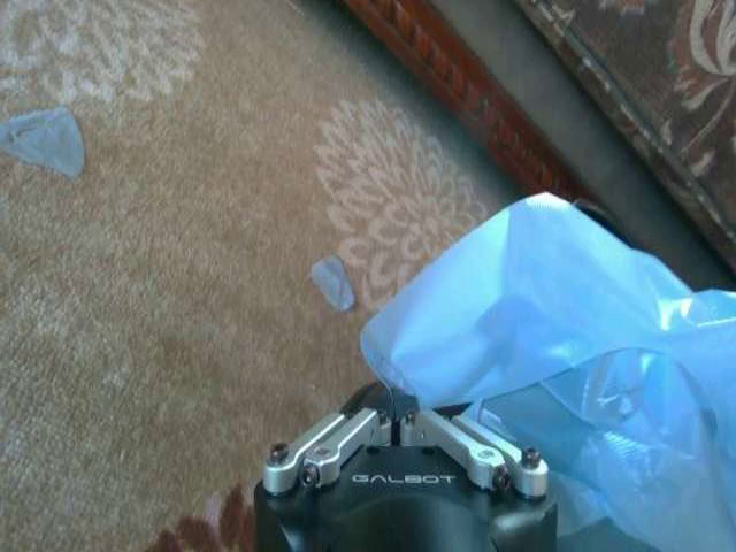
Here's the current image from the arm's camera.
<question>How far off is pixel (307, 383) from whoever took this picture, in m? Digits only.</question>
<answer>0.372</answer>
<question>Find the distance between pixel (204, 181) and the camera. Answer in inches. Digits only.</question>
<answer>15.8</answer>
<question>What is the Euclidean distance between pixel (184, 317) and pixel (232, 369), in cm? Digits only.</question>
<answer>5.4</answer>
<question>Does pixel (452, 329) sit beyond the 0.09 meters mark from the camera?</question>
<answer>Yes</answer>
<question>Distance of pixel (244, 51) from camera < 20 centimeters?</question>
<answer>No</answer>
